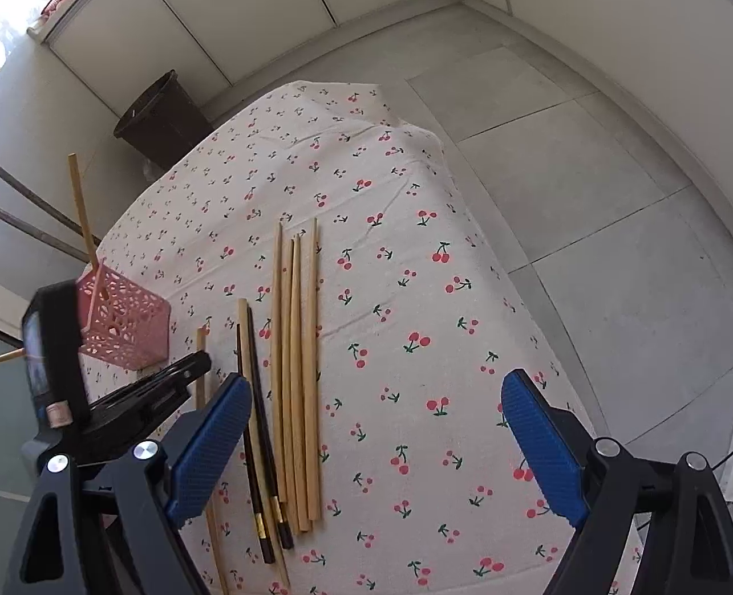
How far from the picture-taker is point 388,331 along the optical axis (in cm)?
23.9

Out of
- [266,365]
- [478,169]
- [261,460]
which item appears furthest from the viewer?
[478,169]

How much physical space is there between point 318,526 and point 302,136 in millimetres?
372

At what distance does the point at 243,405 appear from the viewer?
10.7 centimetres

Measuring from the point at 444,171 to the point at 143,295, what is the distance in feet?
1.09

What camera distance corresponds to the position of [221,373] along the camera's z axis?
0.28 m

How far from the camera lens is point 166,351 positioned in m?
0.32

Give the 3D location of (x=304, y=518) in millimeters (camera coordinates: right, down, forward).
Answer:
(-43, 150, 202)

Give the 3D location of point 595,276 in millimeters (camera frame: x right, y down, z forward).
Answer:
(332, -28, 431)

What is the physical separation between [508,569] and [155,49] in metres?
1.35

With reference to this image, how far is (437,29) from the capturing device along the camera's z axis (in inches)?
33.11

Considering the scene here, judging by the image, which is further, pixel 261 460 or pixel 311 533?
pixel 261 460

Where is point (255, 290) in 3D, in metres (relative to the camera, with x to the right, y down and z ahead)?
(-0.098, -0.005, 0.302)

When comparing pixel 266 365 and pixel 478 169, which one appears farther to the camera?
pixel 478 169

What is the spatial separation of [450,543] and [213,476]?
0.530 ft

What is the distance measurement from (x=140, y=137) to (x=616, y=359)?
3.866 feet

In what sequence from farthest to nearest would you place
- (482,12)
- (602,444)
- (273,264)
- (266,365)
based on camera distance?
(482,12), (273,264), (266,365), (602,444)

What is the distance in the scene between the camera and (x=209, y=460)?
0.260 ft

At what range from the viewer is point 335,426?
0.744 ft

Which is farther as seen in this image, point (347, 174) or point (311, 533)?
point (347, 174)

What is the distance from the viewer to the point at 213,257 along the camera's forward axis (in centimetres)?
34.3

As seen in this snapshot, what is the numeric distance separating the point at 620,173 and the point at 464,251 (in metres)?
0.47

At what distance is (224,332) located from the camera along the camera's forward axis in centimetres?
29.8
